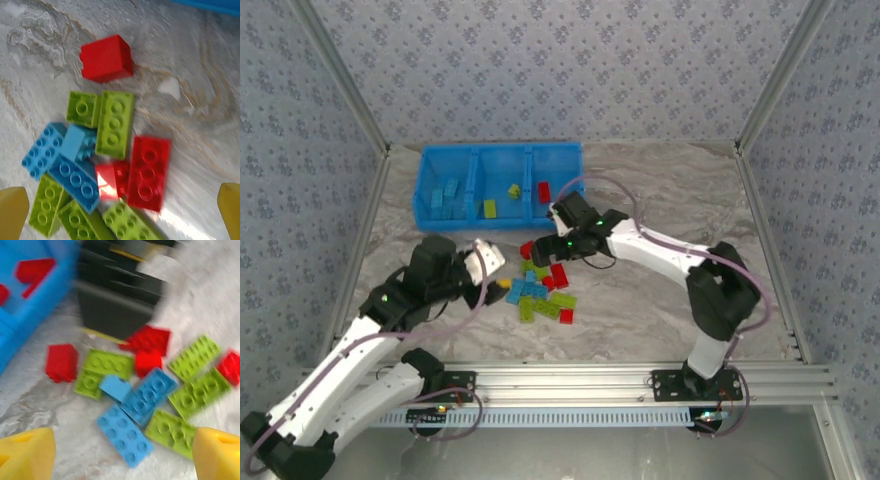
Could you figure out which of the blue plate @ 126,435 and the point at 150,249 is farther away?
the blue plate @ 126,435
Could you figure out which of the point at 87,309 and the point at 230,349 is farther away?
the point at 230,349
Could you figure out which of the point at 76,268 and the point at 235,316 is farther away?
the point at 235,316
How far away from the viewer does the point at 232,420 sit?
about 10.7in
What's the camera depth reading for the point at 55,415?
about 12.2in
If you stretched a string from the point at 232,420 straight to the blue plate @ 126,435, how long would it be?
about 4.7in
